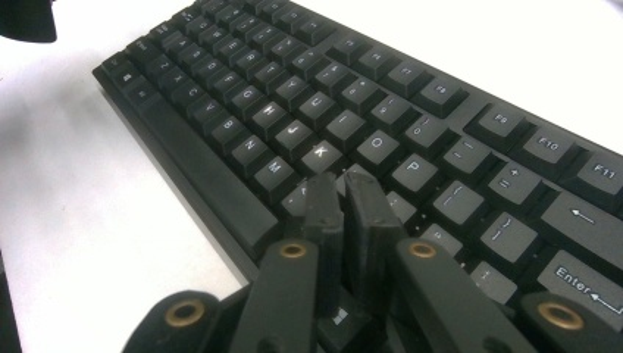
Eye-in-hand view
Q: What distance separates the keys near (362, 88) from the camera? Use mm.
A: 152 mm
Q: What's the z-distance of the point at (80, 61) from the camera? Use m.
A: 0.252 m
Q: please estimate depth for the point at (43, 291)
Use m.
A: 0.149 m
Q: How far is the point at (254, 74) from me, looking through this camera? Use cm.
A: 17.9 cm
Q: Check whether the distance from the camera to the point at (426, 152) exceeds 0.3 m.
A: No
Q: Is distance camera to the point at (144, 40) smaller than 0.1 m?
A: No
